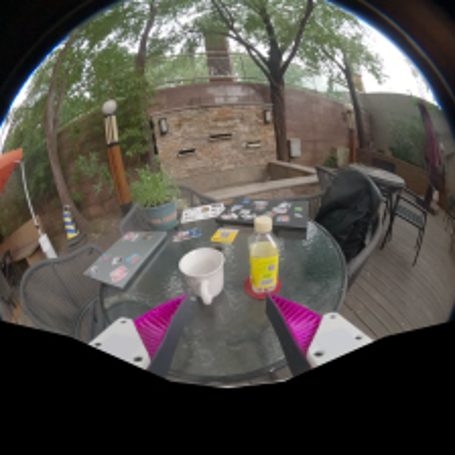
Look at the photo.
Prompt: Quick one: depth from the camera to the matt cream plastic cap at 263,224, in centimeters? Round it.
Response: approximately 33 centimeters

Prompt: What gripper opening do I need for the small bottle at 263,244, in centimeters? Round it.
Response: approximately 5 centimeters

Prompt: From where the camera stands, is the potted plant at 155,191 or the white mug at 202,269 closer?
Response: the white mug

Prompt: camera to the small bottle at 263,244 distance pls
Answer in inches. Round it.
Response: approximately 13 inches

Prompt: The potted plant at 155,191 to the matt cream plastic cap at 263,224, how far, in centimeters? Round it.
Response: approximately 55 centimeters

